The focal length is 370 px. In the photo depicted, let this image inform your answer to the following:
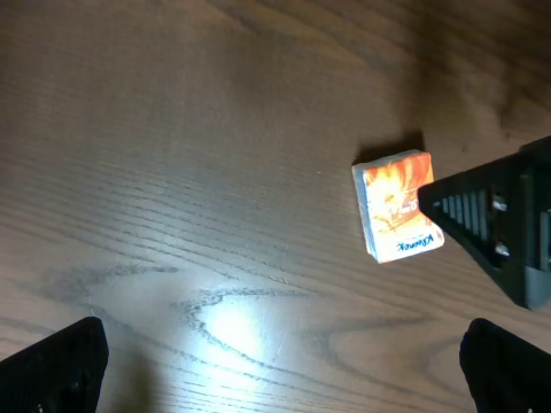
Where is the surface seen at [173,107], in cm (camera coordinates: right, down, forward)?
(-7.1, -6.9, 26.1)

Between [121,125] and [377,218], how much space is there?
191mm

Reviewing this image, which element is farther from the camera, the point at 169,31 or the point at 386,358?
the point at 386,358

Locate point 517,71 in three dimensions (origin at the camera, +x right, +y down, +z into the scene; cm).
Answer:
(18.5, -10.3, 27.9)

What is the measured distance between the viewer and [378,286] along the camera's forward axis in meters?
0.308

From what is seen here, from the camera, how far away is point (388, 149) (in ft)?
0.928

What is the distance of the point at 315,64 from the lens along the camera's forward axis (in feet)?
0.866

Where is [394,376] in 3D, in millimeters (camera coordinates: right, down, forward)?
(106, 153, 329)

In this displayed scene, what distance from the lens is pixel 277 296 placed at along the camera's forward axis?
30.1 centimetres

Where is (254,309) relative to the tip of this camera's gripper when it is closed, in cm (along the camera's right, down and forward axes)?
(-1.8, 4.9, 20.6)

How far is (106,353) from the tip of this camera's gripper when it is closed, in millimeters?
47

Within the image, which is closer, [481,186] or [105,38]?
[481,186]

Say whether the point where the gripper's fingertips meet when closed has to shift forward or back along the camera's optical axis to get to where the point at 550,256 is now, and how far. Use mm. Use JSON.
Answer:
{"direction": "forward", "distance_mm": 46}

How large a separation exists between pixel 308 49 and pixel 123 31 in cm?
12.5

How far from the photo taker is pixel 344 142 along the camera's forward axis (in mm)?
278

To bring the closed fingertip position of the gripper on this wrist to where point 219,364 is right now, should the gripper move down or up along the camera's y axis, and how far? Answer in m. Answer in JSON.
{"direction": "down", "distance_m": 0.097}

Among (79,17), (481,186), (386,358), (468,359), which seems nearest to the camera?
(468,359)

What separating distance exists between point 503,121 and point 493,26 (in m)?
0.070

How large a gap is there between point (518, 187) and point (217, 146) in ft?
0.629

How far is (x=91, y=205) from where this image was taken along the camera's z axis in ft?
0.887

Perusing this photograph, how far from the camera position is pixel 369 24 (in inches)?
10.29

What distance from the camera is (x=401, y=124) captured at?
0.279 meters

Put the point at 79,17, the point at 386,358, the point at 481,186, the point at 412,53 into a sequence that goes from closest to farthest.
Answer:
the point at 481,186 < the point at 79,17 < the point at 412,53 < the point at 386,358

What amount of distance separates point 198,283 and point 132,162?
104 mm

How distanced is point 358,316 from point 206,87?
218 mm

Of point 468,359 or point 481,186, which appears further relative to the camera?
point 481,186

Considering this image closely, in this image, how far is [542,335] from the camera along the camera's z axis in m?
0.335
